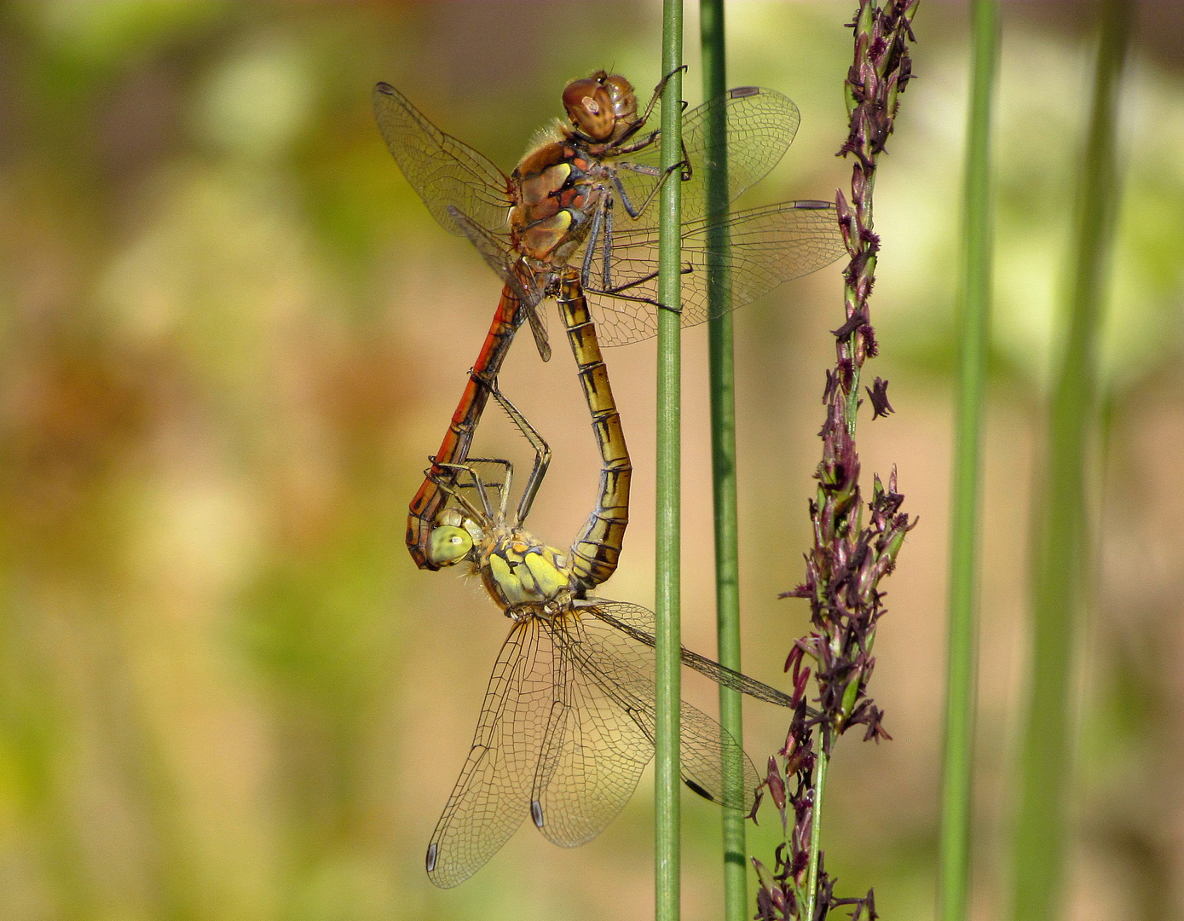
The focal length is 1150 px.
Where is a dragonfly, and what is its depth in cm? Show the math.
Position in the image: (563, 657)
Endpoints: (563, 274), (573, 842)
Apparent size = √((573 - 563)² + (842 - 274)²) = 568 px
Physical size ≈ 5.5 cm
Distance from the camera = focal length × physical size / apparent size = 1150 × 5.5 / 568 = 11.1 cm
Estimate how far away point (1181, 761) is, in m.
0.145
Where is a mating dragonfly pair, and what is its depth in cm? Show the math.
Position in the image: (463, 503)
Endpoints: (546, 835), (623, 77)
Apparent size = √((623 - 546)² + (835 - 77)²) = 762 px
Physical size ≈ 7.1 cm
Distance from the camera = focal length × physical size / apparent size = 1150 × 7.1 / 762 = 10.7 cm
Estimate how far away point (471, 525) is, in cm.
11.0
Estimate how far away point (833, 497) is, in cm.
6.5
